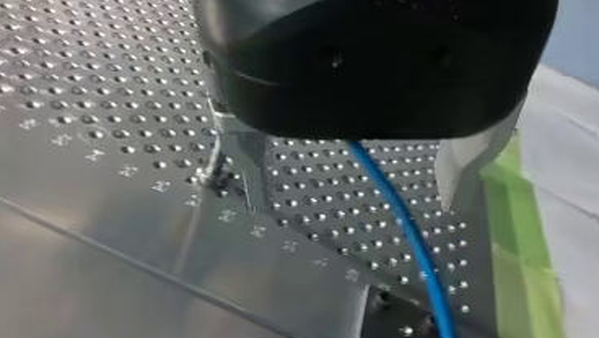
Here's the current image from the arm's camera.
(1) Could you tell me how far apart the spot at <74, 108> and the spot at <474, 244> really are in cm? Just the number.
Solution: 27.9
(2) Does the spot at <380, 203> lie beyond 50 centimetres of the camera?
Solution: No.
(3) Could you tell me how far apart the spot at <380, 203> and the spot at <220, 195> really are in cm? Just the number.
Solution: 11.5
